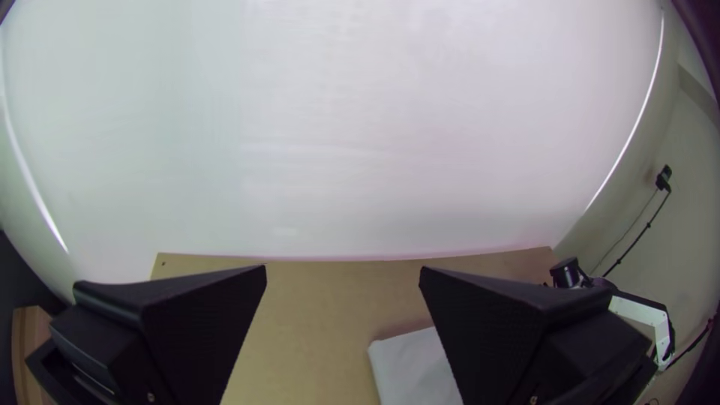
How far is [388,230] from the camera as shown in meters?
0.53

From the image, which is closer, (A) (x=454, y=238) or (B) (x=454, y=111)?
(B) (x=454, y=111)

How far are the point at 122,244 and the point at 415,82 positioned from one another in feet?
2.15

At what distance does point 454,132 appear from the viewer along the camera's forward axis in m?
0.39

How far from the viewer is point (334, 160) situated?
1.286ft

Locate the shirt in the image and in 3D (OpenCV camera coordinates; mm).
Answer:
(413, 367), at (128, 298, 395)

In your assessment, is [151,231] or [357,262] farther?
[357,262]

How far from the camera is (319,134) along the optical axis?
35.7 centimetres

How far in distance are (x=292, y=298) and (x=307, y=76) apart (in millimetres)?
384

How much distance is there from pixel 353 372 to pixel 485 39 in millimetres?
576

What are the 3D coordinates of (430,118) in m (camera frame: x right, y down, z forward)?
(0.134, -0.134, 0.367)

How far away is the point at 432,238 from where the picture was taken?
1.887 ft

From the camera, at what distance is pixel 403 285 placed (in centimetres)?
53.7

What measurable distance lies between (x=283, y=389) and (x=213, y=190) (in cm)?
34.7

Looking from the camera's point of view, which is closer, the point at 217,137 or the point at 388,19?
the point at 388,19

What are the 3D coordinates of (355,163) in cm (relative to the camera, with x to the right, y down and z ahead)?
(1.9, -6.5, 40.4)

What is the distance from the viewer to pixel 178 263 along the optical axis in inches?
17.94

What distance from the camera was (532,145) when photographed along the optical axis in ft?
1.43
